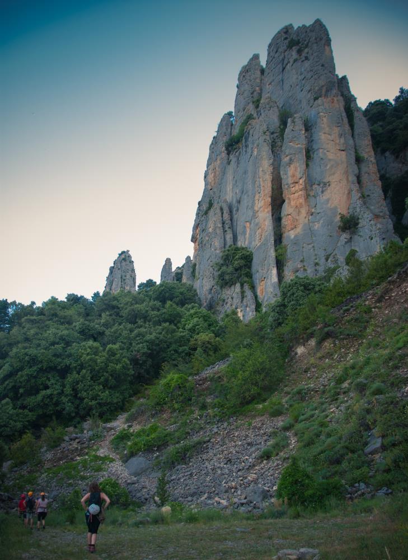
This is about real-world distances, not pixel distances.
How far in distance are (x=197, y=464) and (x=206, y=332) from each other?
21461 millimetres

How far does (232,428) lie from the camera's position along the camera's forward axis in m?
19.4

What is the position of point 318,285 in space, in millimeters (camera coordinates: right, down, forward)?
(9494, 440, 30109)

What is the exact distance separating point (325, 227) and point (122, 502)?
1338 inches

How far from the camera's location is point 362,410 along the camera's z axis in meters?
12.6

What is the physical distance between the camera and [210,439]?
62.4ft

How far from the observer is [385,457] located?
32.1ft

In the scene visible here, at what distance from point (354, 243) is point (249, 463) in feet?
92.6

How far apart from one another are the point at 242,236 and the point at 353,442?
4047 cm

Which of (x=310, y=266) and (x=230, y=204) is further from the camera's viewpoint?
(x=230, y=204)

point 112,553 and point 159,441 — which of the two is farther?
point 159,441

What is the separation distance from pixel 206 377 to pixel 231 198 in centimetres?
3615

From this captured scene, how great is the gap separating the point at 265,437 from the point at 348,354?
22.5 ft

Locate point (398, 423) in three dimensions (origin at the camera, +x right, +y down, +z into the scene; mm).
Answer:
(5725, 4203, 10695)

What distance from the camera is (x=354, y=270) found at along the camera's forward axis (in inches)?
1081

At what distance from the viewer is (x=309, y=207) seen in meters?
42.5

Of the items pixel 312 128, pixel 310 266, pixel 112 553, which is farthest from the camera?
pixel 312 128

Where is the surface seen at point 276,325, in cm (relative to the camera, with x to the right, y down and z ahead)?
(579, 363, 2894)

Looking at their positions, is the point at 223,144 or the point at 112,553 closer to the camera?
the point at 112,553

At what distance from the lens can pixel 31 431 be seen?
26781 millimetres

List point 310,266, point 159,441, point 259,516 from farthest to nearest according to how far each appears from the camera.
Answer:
point 310,266, point 159,441, point 259,516

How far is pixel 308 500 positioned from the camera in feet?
32.4

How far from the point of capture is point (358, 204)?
38.9 m
